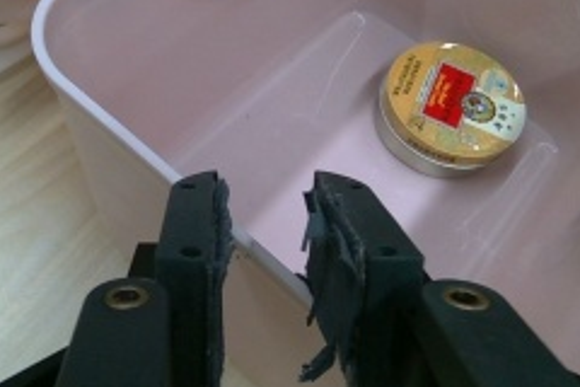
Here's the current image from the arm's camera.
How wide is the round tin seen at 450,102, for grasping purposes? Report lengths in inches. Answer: Roughly 2.5 in.
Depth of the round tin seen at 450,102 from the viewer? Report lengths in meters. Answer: Roughly 0.256 m.
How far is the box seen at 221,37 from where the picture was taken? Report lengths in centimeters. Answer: Roughly 22.0 cm.
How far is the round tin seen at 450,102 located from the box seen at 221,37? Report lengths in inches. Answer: Roughly 4.7 in.
